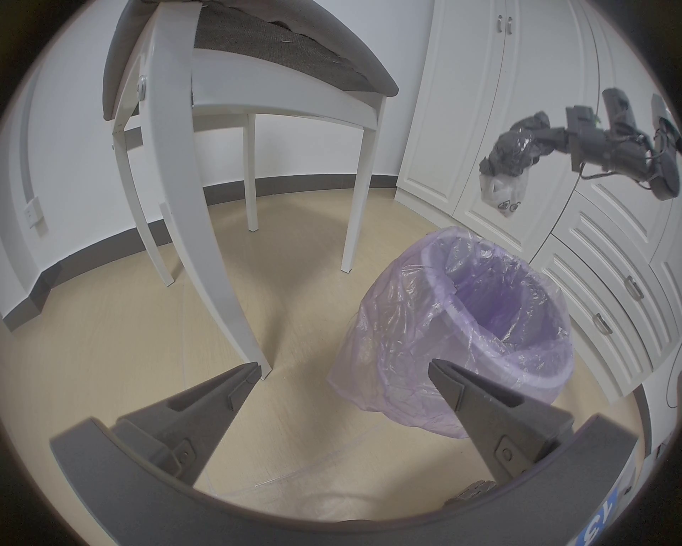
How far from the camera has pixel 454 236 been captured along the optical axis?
22.7 cm

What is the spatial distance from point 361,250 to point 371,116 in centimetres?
40.4

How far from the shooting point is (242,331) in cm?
18.2

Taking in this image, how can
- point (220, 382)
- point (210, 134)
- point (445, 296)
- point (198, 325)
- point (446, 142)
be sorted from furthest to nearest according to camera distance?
point (446, 142) → point (210, 134) → point (198, 325) → point (445, 296) → point (220, 382)

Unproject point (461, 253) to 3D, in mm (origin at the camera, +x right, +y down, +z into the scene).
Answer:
(177, -30, 239)

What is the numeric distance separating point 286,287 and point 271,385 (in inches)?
9.14

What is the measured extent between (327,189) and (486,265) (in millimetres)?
970

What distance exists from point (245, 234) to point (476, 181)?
3.064 feet

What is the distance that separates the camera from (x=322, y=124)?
76.3 cm

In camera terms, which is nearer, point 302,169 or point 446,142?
point 446,142

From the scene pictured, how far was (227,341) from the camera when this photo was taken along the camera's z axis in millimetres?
317

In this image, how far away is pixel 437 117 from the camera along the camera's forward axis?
2.086 ft

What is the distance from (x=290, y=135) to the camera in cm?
73.0

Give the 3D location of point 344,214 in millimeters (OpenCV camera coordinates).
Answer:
(18, -264, 794)

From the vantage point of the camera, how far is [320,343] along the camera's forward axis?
348 millimetres

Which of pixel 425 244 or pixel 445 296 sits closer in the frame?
pixel 445 296

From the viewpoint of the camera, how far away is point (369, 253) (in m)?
0.595

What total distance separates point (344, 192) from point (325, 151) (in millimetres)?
256

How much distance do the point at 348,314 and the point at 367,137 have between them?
14.40 inches

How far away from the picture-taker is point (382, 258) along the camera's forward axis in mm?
586

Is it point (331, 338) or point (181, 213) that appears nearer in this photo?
point (181, 213)

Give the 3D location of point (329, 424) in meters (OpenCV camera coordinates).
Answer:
(-0.018, 0.237, 0.240)

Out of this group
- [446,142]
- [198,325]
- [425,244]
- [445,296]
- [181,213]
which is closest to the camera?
[181,213]
